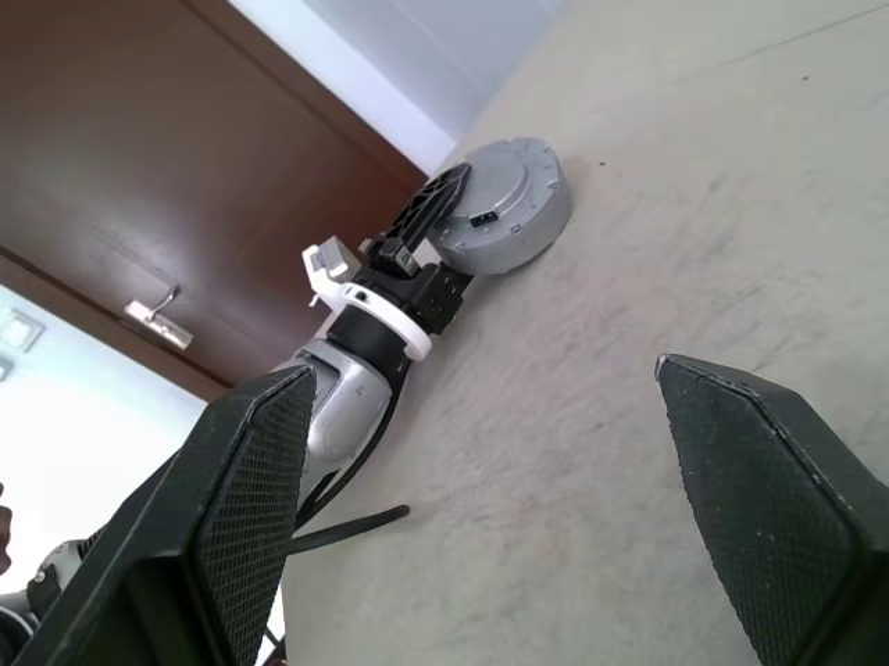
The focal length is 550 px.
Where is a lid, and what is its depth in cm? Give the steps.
Position in the image: (504, 204)
Edge pixels: (474, 275), (539, 140)
Size in the image = √((539 − 474)² + (275 − 140)²) = 150 px
Real size ≈ 9.7 cm
Depth = focal length × real size / size in the image = 550 × 9.7 / 150 = 35.6 cm
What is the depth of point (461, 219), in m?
0.340
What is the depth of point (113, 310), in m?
1.182
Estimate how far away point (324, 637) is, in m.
0.302
